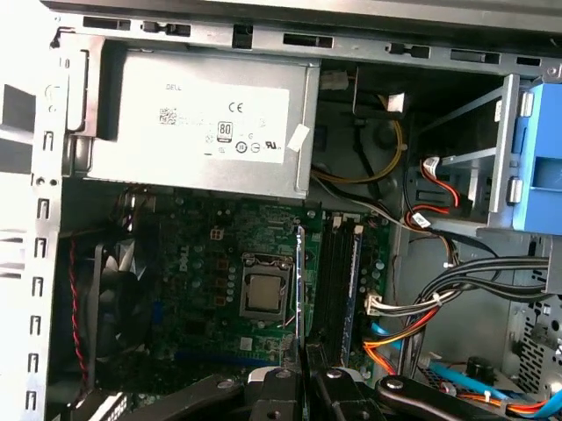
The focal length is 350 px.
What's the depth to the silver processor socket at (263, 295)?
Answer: 0.345m
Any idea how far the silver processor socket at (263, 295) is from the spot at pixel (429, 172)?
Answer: 0.190m
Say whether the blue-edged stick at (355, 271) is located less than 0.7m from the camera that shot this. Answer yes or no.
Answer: Yes
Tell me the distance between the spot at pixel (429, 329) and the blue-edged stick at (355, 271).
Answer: 0.121m
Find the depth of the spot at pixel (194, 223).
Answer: 0.349m
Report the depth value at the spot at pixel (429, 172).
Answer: 0.287m
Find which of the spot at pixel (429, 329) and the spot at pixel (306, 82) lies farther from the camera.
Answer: The spot at pixel (429, 329)
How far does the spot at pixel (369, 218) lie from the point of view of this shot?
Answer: 0.337m
